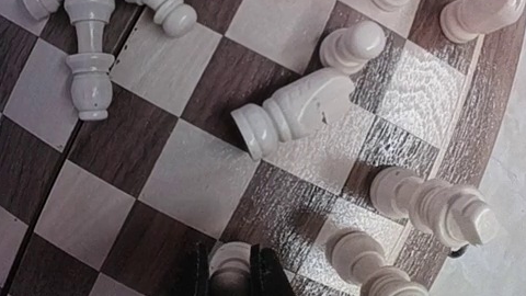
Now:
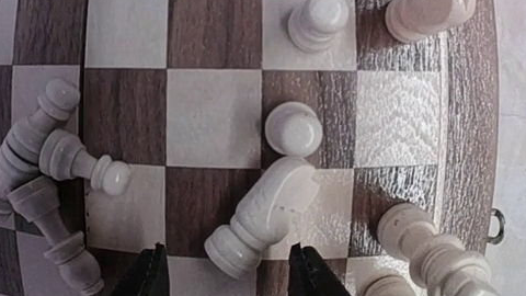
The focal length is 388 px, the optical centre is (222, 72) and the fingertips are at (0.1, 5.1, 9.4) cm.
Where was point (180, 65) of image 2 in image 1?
out of view
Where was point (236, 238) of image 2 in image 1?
[267, 115]
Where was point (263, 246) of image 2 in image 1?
[286, 134]
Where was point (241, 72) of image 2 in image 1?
out of view
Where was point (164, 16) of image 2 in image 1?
out of view
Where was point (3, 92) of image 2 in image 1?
out of view
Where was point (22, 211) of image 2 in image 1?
[72, 7]
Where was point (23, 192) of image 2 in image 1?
out of view
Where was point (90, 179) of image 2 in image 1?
[156, 10]
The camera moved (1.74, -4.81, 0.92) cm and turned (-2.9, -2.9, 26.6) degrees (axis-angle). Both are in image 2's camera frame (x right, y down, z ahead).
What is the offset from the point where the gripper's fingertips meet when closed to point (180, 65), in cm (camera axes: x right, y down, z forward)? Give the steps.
Same point in image 1: out of view, so can't triangulate
Depth by eye ≈ 12.0 cm
Right of the camera = (x - centre x) × depth / focal length = (180 - 222) × 12.0 / 388 = -1.3 cm
Down from the camera = (y - centre y) × depth / focal length = (65 - 72) × 12.0 / 388 = -0.2 cm
Offset = (right, down, depth) - fingertips = (-1.3, -0.2, 12.0) - (0.1, 5.1, 9.4) = (-1.4, -5.3, 2.6) cm
Would the fingertips close on that exact spot? no
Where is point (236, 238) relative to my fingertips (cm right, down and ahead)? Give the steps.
Same point in image 1: (267, 115)
Lens distortion: significant, but it mostly cancels in the depth
Without the rotation = (267, 115) rotated by (2.9, 2.9, -26.6) degrees = (296, 67)
Shift in y = 67 - 238 = -171 px
Pixels from centre = 67 - 72 = -5 px
Depth = (focal length × move down - pixels from centre × move ahead) / shift = (388 × (-4.81) - (-5) × 0.92) / (-171) = (-1866.28 - (-4.6)) / (-171) = -1861.68 / (-171) = 10.9 cm
Right of the camera ≈ 0.4 cm
Down from the camera ≈ 5.0 cm
Offset = (right, down, depth) - fingertips = (0.4, 5.0, 10.9) - (0.1, 5.1, 9.4) = (0.3, -0.1, 1.5) cm
Would the fingertips close on that exact spot? maybe
